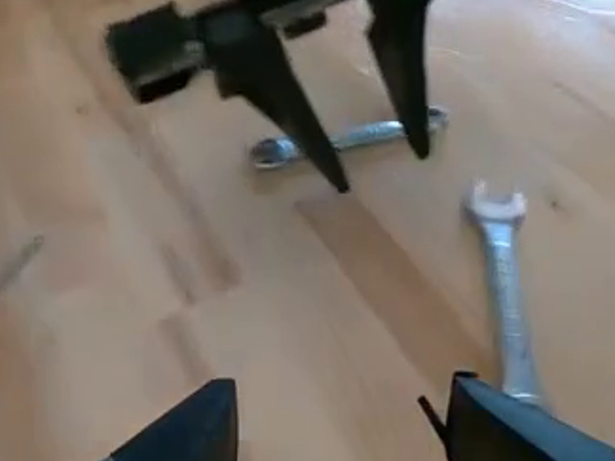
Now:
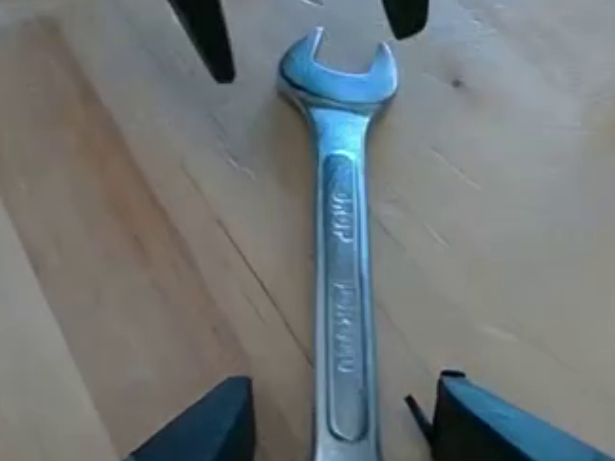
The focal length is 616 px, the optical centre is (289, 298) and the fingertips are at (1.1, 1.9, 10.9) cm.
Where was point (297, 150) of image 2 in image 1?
[474, 243]
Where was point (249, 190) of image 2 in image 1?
[455, 262]
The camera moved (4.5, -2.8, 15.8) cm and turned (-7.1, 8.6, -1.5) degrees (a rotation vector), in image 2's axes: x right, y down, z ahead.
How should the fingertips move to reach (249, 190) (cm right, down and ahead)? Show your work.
In image 1: (455, 262)
Lens distortion: small
Corrected for the turn = (455, 262) rotated by (7.1, -8.6, 1.5) degrees = (362, 190)
Shift in x = 362 − 249 = 113 px
Pixels from centre = 362 − 289 = 73 px
Depth = (focal length × move right − pixels from centre × move ahead) / shift = (616 × 4.5 − 73 × 15.8) / 113 = (2772 − 1153.4) / 113 = 1618.6 / 113 = 14.3 cm
Right of the camera = (x − centre x) × depth / focal length = (249 − 289) × 14.3 / 616 = -0.9 cm
Down from the camera = (y − centre y) × depth / focal length = (190 − 298) × 14.3 / 616 = -2.5 cm
Offset = (right, down, depth) − fingertips = (-0.9, -2.5, 14.3) − (1.1, 1.9, 10.9) = (-2.0, -4.4, 3.4) cm
If I closed now, would that point be between the fingertips? no
